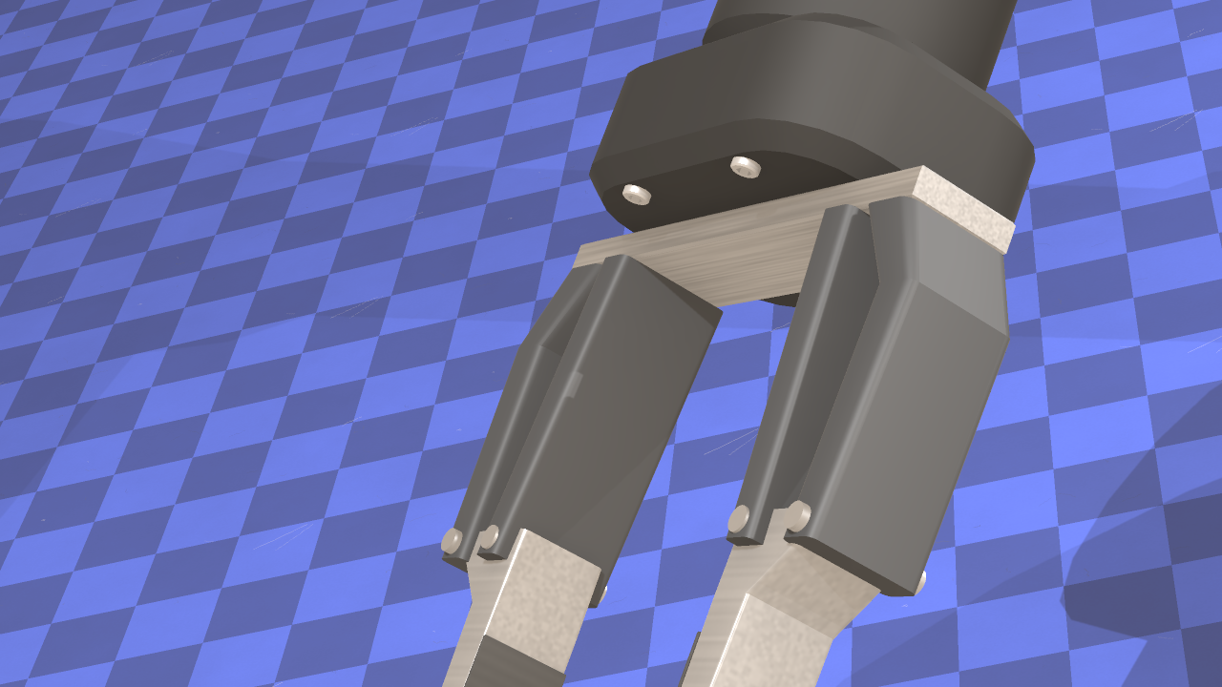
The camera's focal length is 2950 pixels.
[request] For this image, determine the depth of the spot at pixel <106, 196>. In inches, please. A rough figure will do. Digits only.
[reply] 56
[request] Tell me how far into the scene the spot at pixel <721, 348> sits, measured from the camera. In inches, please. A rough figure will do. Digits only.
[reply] 44
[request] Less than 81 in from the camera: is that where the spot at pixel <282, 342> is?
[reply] Yes
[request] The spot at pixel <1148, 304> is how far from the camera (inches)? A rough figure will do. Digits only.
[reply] 41
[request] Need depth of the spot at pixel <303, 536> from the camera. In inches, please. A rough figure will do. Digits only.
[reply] 43
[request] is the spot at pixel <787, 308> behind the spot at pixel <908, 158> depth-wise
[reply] Yes
